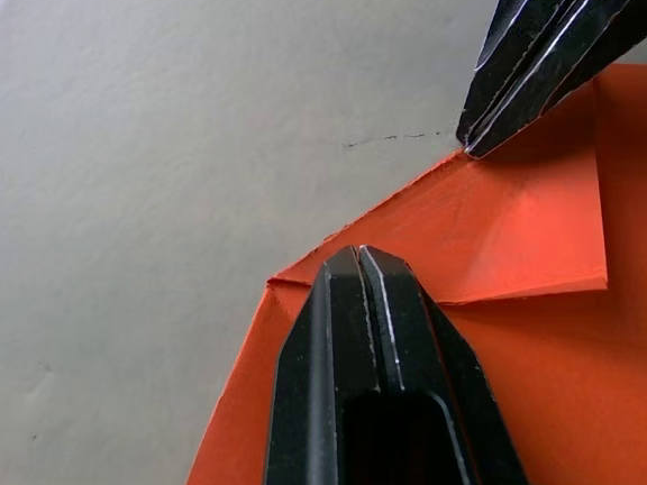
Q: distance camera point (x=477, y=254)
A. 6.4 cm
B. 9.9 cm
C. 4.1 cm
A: B
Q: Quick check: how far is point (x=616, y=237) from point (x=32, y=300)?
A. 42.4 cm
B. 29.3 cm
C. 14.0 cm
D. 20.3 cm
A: C
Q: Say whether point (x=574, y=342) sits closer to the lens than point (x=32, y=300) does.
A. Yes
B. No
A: A
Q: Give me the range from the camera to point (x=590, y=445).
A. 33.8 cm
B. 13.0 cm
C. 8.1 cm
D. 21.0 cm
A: C
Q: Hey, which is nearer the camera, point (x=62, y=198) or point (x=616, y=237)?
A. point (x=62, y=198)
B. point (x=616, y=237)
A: B
